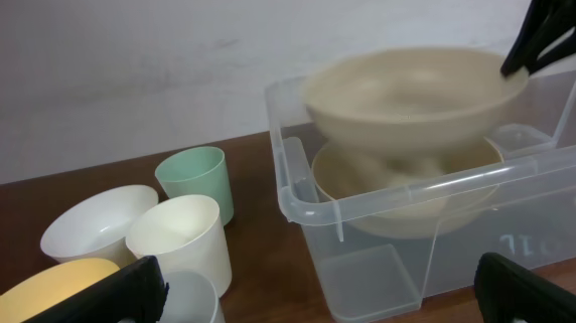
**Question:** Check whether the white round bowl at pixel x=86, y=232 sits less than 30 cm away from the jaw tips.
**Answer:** No

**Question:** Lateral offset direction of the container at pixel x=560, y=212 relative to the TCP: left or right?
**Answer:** I'm going with right.

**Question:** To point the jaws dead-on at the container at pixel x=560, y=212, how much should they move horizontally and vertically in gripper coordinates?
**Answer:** The gripper should go 18.2 cm to the right and 7.6 cm down.

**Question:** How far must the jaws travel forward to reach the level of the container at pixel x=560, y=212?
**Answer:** Roughly 13.4 cm ahead of the tips.

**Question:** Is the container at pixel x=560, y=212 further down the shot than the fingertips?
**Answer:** No.

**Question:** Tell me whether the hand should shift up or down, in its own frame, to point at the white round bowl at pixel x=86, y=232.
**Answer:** You'd move down.

